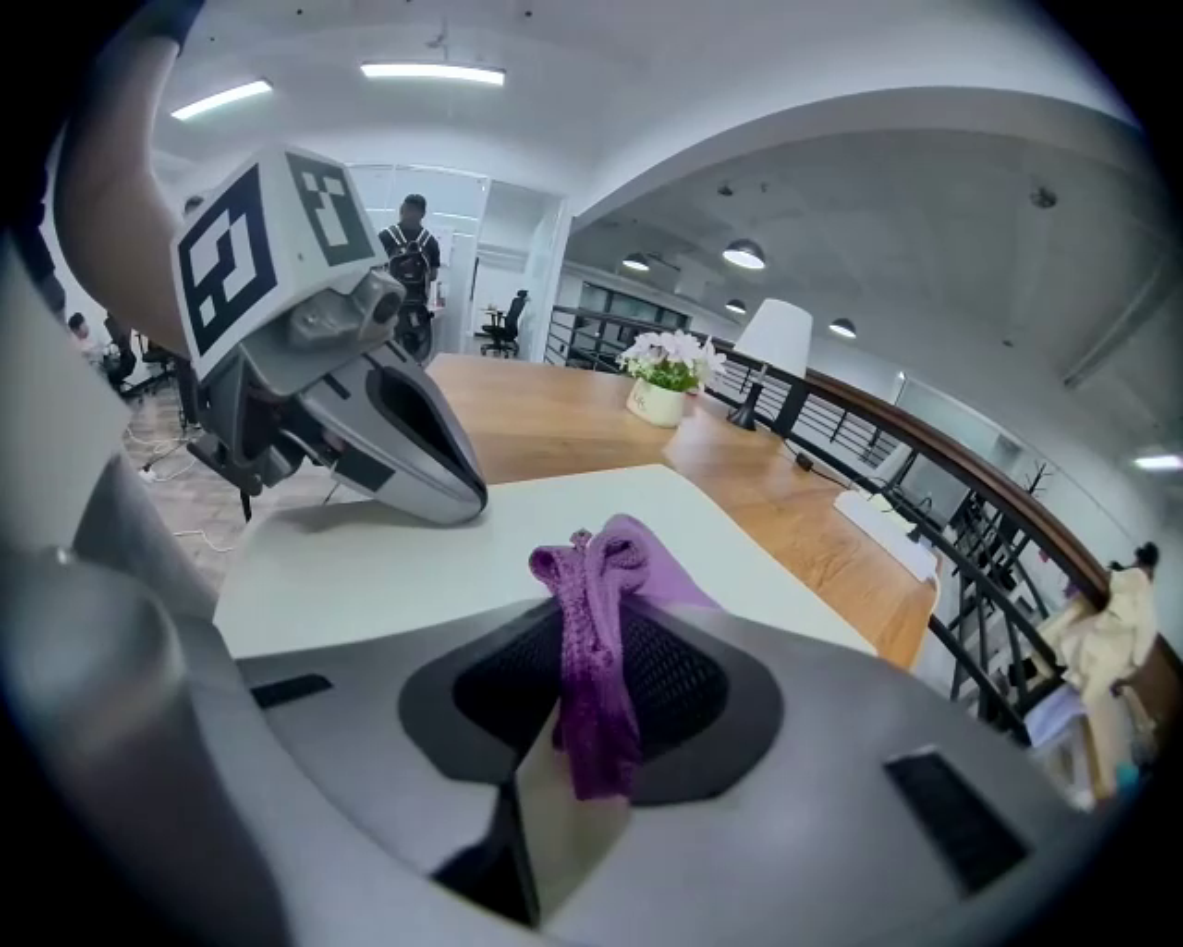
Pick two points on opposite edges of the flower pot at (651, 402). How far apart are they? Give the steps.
Real size ≈ 12.2 cm
Edges: (629, 395), (683, 413)
Apparent size = √((683 − 629)² + (413 − 395)²) = 57 px
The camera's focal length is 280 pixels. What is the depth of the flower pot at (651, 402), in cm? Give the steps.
Depth = focal length × real size ÷ apparent size = 280 × 12.2 ÷ 57 = 59.9 cm
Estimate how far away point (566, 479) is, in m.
0.207
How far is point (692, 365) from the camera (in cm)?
48.9
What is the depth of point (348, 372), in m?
0.103
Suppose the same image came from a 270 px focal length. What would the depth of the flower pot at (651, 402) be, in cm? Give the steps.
Depth = focal length × real size ÷ apparent size = 270 × 12.2 ÷ 57 = 57.8 cm
